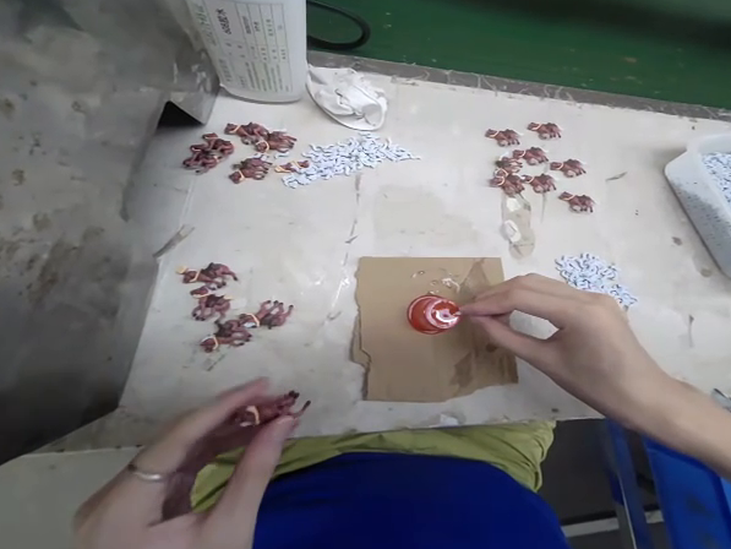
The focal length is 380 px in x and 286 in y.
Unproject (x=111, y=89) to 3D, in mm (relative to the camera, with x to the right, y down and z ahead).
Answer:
(-120, -114, 174)

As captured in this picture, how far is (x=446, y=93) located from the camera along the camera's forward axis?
1.159 feet

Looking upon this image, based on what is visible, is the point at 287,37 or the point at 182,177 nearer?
the point at 287,37

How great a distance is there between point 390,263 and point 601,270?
7.94 inches

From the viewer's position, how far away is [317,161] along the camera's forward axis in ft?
1.058

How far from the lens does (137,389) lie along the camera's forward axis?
11.37 inches

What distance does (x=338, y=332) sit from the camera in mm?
307

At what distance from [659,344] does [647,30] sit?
561mm

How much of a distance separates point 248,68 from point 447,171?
200mm

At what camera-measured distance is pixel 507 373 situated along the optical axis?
315 millimetres

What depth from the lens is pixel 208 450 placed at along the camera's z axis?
0.776 ft

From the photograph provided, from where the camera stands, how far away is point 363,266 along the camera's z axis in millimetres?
318

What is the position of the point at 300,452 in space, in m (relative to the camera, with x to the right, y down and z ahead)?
(-0.058, 0.218, 0.416)

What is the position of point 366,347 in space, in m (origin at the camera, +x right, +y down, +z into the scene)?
(0.003, 0.070, 0.305)

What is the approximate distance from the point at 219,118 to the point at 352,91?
0.120 meters

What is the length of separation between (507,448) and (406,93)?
51.9 centimetres

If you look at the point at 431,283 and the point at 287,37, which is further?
the point at 431,283

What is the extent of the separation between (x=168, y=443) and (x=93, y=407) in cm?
9.3

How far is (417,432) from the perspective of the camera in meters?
0.446

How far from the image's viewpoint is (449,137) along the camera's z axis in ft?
1.138

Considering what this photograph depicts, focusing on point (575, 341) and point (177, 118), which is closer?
point (575, 341)
